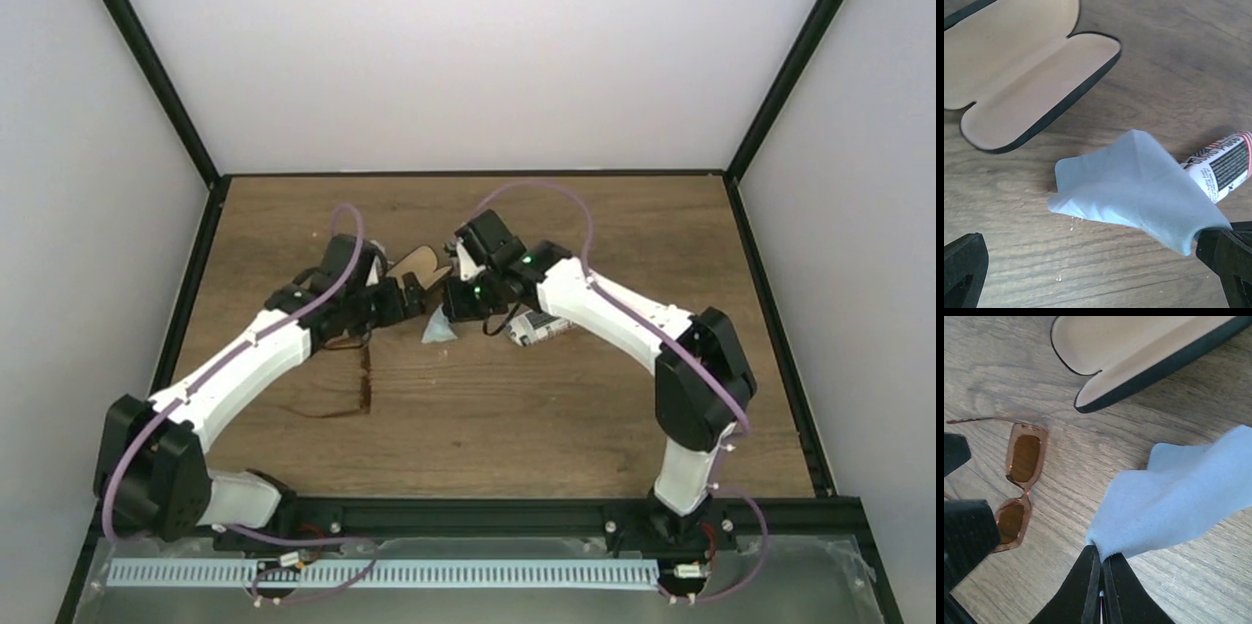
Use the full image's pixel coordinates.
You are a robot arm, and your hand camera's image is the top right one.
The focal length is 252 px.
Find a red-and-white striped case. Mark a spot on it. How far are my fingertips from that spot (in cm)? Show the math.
Where the fingertips would meet: pixel (1101, 247), depth ≈ 9.5 cm
Red-and-white striped case: pixel (1227, 163), depth ≈ 30.6 cm
Forward = object depth − fingertip depth = 30.6 − 9.5 = 21.1 cm
Right of the fingertips ≈ 15.5 cm
Down from the fingertips ≈ -2.6 cm
Total distance = √(forward² + right² + down²) = √(21.1² + 15.5² + (-2.6)²) = 26.3 cm
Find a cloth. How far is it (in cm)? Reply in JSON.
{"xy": [1133, 191], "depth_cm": 17.1}
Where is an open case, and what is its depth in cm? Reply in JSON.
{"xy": [1014, 70], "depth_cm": 21.8}
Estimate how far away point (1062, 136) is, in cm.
24.7
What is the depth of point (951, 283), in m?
0.073
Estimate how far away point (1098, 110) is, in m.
0.268
